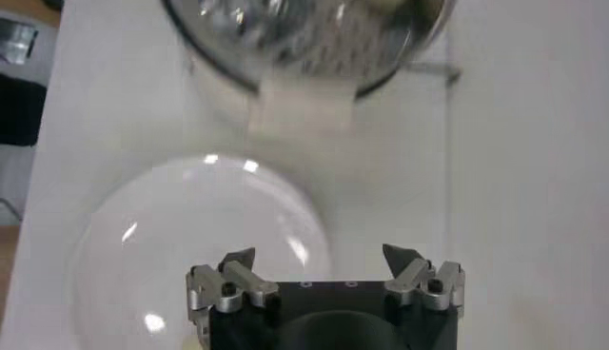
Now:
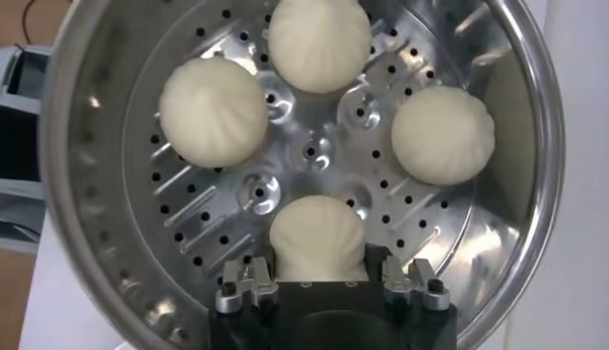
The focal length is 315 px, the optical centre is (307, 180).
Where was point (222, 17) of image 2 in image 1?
out of view
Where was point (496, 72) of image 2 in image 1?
out of view
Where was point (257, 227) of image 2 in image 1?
[267, 23]
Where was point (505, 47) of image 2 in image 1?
out of view
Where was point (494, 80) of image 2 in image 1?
out of view
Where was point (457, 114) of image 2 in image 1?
out of view
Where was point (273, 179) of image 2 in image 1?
out of view
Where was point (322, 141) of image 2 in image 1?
out of view
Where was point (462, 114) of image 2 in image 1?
out of view
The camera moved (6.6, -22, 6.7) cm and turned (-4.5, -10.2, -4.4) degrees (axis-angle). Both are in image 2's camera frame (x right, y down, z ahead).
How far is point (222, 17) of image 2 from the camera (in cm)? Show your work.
Match in image 1: out of view, so can't triangulate
Depth by eye ≈ 24.2 cm
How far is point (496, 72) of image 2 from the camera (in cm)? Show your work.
Match in image 1: out of view, so can't triangulate
Depth by eye ≈ 21.5 cm
